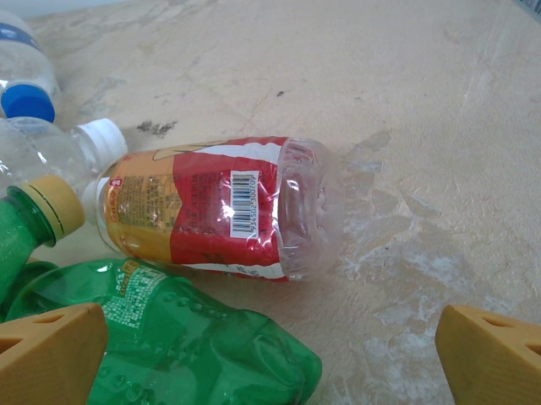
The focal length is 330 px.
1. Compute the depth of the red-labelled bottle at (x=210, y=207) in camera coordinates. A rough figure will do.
Looks like 13 centimeters.
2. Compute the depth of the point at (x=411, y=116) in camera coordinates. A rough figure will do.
Looks like 23 centimeters.
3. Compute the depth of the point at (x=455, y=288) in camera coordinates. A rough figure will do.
Looks like 15 centimeters.
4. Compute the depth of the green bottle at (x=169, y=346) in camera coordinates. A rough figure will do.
Looks like 12 centimeters.
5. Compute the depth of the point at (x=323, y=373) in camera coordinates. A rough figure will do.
Looks like 14 centimeters.
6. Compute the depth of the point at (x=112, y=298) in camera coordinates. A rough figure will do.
Looks like 14 centimeters.
